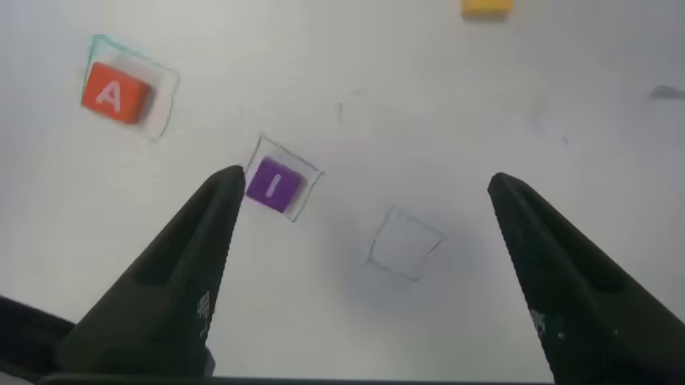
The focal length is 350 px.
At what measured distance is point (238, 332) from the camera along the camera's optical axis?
0.283 metres

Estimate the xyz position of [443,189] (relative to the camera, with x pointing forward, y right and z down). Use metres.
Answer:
(0.270, 0.081, -0.005)

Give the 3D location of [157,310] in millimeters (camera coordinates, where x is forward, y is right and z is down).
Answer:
(73, -39, 24)

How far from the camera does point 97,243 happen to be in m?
0.256

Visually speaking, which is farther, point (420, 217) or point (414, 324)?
point (414, 324)

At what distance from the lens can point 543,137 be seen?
26.7 centimetres

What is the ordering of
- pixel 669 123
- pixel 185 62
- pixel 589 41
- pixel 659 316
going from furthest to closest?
pixel 669 123, pixel 589 41, pixel 185 62, pixel 659 316

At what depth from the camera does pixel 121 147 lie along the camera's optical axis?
24.2 cm

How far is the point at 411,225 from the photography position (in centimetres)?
27.5

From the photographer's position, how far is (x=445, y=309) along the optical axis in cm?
29.5

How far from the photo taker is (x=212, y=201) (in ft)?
0.341

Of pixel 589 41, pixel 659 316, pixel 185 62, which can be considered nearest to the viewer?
pixel 659 316

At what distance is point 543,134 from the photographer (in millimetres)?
267

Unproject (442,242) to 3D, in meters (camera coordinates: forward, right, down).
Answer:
(0.280, 0.083, 0.037)

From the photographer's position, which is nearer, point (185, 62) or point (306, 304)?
point (185, 62)

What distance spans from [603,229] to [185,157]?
340 millimetres

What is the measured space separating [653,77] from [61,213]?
0.454 meters

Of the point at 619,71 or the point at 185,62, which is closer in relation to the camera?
the point at 185,62

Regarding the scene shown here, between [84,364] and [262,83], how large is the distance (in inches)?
8.19

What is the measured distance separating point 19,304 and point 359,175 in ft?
0.901

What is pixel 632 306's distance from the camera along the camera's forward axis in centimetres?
7.5

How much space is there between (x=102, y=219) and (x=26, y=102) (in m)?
0.091

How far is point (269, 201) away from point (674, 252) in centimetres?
35.3
